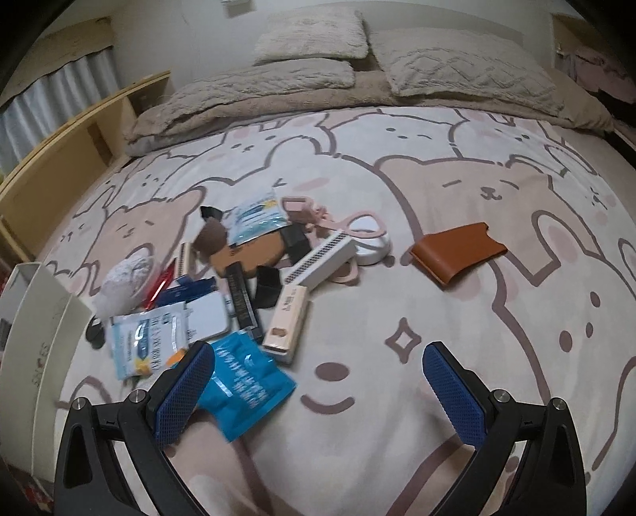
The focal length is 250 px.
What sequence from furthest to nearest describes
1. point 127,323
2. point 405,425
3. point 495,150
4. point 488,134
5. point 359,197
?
point 488,134 → point 495,150 → point 359,197 → point 127,323 → point 405,425

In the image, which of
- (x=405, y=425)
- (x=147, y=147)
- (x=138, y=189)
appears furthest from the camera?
(x=147, y=147)

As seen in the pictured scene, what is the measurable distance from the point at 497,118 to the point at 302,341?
0.70 m

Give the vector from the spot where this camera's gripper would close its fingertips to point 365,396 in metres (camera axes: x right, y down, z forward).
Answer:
(0.030, 0.047, 0.020)

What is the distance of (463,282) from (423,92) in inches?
24.19

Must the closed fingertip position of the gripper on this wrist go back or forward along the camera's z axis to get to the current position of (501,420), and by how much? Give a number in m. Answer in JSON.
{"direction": "back", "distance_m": 0.079}

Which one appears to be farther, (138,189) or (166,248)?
(138,189)

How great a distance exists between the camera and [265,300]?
202 mm

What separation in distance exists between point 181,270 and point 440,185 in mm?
334

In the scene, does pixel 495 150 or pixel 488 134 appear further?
pixel 488 134

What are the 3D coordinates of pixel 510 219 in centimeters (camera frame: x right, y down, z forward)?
(23.1, -6.5, 22.6)

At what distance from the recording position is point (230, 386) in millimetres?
136

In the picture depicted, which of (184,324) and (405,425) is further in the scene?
(184,324)

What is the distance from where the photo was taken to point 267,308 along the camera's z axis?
207 mm

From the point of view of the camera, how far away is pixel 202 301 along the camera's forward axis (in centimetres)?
20.8

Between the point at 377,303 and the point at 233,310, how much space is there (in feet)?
0.40

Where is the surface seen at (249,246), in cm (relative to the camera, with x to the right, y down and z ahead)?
(-7.6, -2.8, 25.5)

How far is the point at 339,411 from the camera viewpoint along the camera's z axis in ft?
0.48

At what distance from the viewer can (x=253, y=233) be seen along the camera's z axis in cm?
26.2

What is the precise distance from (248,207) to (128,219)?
337 millimetres

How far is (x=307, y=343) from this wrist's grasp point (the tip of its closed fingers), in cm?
5.7

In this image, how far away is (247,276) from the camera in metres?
0.23

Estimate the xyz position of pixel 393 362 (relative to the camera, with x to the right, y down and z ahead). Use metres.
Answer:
(0.052, 0.064, 0.161)

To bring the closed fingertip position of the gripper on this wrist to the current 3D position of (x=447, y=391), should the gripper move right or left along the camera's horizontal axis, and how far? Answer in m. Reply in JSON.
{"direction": "right", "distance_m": 0.051}

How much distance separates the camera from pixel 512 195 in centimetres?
25.0

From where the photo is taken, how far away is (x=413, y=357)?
0.526 ft

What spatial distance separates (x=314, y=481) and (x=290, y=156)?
1.435 feet
